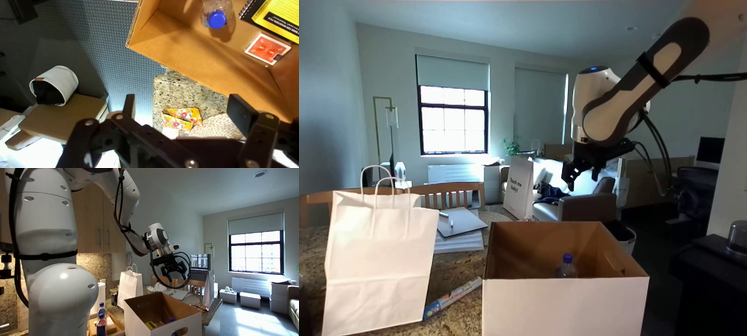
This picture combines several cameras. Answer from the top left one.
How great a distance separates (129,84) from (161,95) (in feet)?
3.877

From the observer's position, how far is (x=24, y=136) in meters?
1.612

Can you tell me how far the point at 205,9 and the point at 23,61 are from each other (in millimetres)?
2145

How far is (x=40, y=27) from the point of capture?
154.0cm

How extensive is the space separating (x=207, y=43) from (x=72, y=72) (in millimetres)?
1635

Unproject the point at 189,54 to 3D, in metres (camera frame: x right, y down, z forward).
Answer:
(0.085, -0.066, 0.375)

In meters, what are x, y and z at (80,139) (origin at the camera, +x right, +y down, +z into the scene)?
(-0.038, 0.030, 0.093)

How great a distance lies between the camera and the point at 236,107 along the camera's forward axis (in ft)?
0.477

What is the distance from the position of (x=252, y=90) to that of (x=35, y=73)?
2.183 metres

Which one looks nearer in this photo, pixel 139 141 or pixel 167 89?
pixel 139 141

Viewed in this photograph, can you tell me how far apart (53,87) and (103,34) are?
759mm

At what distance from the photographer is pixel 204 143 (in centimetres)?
9.4

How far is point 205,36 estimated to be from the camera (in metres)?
0.494

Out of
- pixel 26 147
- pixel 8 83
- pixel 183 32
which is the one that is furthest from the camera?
pixel 8 83

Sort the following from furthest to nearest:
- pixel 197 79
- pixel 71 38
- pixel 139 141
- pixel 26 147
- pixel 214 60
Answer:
pixel 26 147 → pixel 71 38 → pixel 214 60 → pixel 197 79 → pixel 139 141

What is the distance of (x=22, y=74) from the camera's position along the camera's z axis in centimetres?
201.7

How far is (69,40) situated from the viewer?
154.5 centimetres

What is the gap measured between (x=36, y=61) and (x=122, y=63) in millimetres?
979

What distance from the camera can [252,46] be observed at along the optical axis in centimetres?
47.6

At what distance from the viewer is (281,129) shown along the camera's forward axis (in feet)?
0.362

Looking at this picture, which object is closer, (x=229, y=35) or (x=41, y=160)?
(x=229, y=35)

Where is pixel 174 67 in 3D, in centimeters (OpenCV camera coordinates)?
(4.3, -3.2, 31.7)

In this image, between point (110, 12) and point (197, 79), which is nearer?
point (197, 79)
